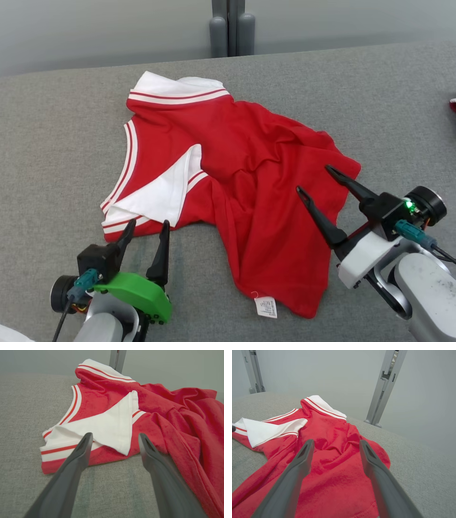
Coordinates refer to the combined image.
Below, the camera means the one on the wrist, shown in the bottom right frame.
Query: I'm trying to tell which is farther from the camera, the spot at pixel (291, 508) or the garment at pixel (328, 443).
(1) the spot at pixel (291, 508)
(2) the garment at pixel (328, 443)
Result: (2)
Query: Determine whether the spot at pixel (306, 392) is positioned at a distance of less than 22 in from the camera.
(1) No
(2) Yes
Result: (1)
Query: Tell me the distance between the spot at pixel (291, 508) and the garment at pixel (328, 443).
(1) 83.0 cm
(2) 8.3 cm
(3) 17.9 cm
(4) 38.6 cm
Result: (3)
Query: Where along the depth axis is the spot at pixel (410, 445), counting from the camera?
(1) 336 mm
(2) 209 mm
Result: (1)
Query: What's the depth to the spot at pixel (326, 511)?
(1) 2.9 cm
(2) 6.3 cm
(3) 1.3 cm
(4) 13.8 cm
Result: (4)
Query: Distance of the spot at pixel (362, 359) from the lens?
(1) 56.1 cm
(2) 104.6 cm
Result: (1)
